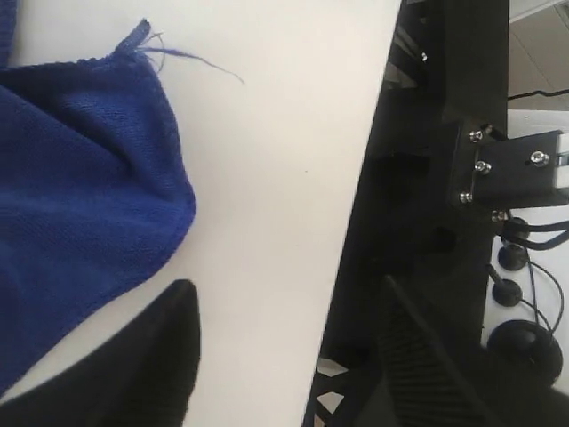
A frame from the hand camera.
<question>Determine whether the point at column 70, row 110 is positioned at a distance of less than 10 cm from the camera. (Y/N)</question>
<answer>N.</answer>
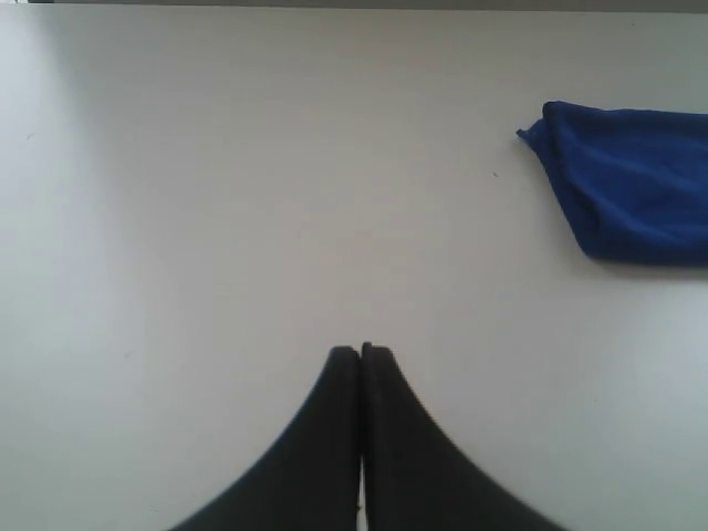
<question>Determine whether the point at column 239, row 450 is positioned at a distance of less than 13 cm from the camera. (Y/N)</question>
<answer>N.</answer>
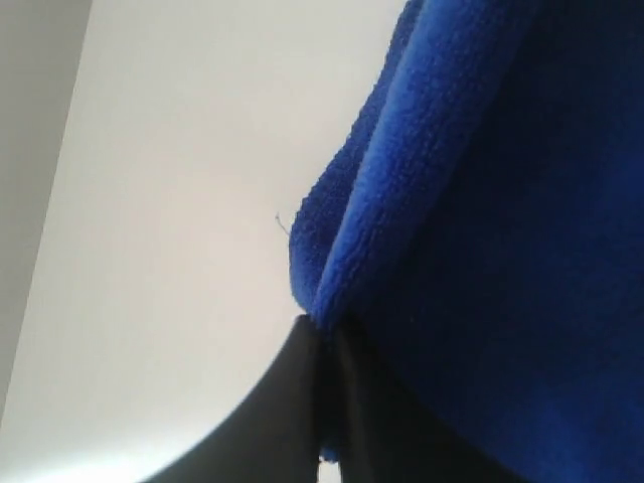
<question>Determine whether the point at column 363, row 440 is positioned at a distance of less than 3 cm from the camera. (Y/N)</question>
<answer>N.</answer>
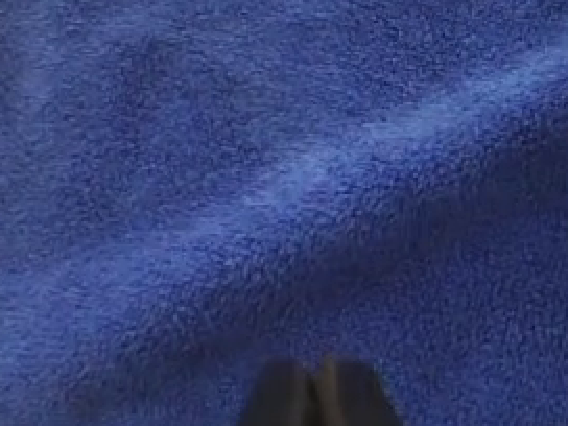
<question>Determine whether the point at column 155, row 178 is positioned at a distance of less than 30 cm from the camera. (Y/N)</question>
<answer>Y.</answer>
